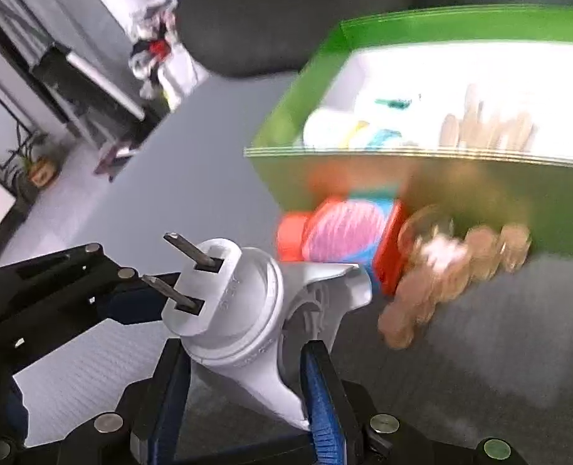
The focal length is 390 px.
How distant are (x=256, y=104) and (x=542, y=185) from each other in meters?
0.363

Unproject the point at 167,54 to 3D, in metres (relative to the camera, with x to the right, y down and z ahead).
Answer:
(-0.241, -0.376, 0.723)

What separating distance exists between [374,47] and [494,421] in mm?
336

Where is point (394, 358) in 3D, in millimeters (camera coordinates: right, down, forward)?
(58, 66, 193)

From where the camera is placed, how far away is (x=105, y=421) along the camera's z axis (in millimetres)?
71

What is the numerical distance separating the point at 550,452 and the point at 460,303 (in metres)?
0.097

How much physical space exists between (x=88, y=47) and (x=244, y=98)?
4.418 ft

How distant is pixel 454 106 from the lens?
0.254 metres

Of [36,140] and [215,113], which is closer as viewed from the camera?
[215,113]

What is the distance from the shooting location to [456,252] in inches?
7.13

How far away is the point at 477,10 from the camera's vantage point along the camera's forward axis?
0.264 metres

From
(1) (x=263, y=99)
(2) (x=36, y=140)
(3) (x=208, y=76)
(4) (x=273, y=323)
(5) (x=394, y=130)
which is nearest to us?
(4) (x=273, y=323)

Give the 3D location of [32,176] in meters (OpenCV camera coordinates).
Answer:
(-1.451, -0.345, 1.877)

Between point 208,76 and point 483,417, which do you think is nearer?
point 483,417

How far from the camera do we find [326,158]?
226 millimetres

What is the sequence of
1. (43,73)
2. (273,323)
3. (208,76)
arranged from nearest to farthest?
(273,323)
(208,76)
(43,73)

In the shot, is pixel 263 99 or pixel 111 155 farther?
pixel 111 155

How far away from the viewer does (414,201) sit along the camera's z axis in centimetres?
21.7

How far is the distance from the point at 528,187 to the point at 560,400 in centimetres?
10.4

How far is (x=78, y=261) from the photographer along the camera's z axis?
143mm

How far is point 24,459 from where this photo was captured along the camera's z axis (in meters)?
0.057

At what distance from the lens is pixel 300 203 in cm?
27.9

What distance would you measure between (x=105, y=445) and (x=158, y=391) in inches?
0.80
